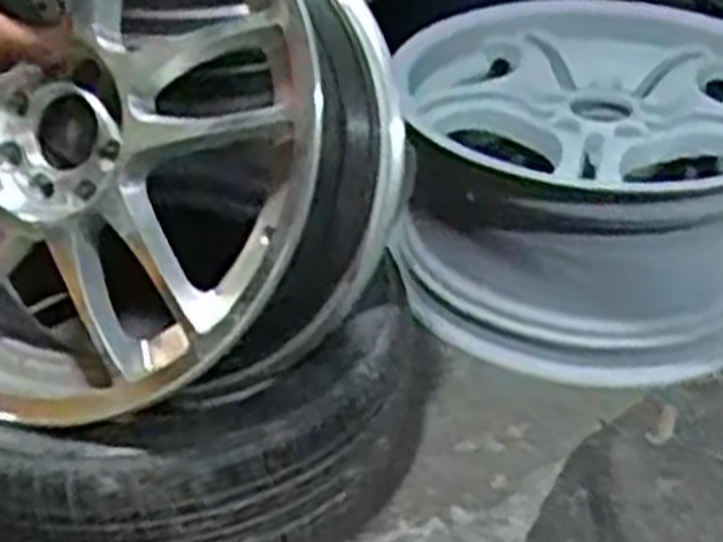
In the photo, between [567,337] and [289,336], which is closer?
[289,336]

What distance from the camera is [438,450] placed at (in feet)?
3.512

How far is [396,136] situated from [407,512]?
1.105 feet

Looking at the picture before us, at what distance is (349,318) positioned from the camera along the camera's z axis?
1025 millimetres

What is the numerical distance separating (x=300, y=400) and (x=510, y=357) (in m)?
0.317

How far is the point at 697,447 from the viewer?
3.573ft

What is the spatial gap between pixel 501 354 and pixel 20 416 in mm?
513

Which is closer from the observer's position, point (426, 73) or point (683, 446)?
point (683, 446)

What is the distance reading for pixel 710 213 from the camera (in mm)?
1149

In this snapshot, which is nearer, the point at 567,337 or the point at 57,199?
the point at 57,199

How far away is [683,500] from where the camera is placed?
1.033 m

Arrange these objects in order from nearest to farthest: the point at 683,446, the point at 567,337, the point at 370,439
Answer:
1. the point at 370,439
2. the point at 683,446
3. the point at 567,337

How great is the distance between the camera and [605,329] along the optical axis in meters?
1.200

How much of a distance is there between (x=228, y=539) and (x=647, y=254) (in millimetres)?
525

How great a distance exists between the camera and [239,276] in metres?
0.864

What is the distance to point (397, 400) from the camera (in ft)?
3.341

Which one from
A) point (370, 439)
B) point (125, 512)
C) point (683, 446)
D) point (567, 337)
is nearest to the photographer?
point (125, 512)

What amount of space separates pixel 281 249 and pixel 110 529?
0.858ft

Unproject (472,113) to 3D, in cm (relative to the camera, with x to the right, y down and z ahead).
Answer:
(11.9, -16.9, 122.3)

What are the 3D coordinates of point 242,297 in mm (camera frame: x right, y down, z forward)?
(-89, 20, 848)

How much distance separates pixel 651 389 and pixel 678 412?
44 mm

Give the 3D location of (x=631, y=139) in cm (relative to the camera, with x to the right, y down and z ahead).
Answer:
(27.8, -13.5, 117.4)

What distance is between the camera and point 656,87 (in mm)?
1309
